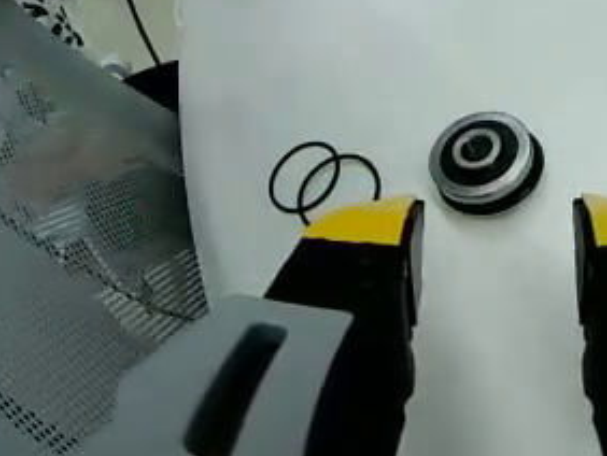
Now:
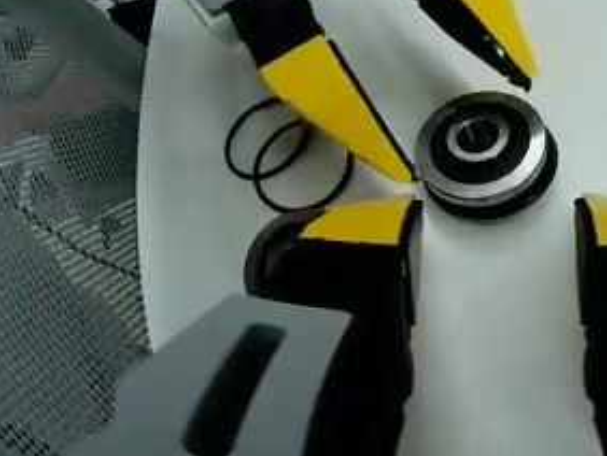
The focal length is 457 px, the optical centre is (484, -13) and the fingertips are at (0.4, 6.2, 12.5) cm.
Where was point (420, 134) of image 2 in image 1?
[432, 152]
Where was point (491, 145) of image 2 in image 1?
[488, 153]
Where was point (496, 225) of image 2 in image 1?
[494, 224]
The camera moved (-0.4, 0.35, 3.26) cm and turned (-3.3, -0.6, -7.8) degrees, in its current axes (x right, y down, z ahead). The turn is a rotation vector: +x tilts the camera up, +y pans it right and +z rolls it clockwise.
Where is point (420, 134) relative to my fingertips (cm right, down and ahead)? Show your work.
In image 1: (432, 152)
Lens distortion: too large to triangulate
Estimated depth: about 14.1 cm
Right of the camera: about -2.0 cm
Down from the camera: about 4.7 cm
Offset = (right, down, depth) - fingertips = (-2.0, 4.7, 14.1) - (0.4, 6.2, 12.5) = (-2.4, -1.5, 1.6) cm
If I closed now, would that point be between the fingertips? no
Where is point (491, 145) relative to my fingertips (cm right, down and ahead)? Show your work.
In image 1: (488, 153)
Lens distortion: too large to triangulate
Estimated depth: about 13.3 cm
Right of the camera: about 0.2 cm
Down from the camera: about 4.8 cm
Offset = (right, down, depth) - fingertips = (0.2, 4.8, 13.3) - (0.4, 6.2, 12.5) = (-0.2, -1.4, 0.8) cm
If I closed now, would that point be between the fingertips? maybe
